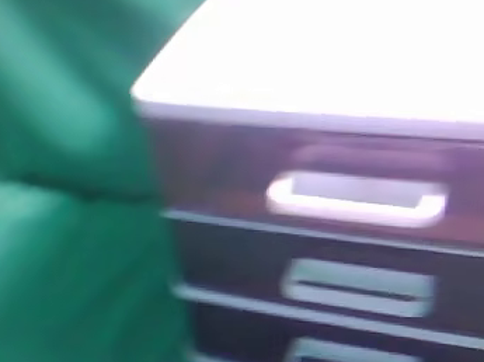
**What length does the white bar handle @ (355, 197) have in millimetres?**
About 114 millimeters

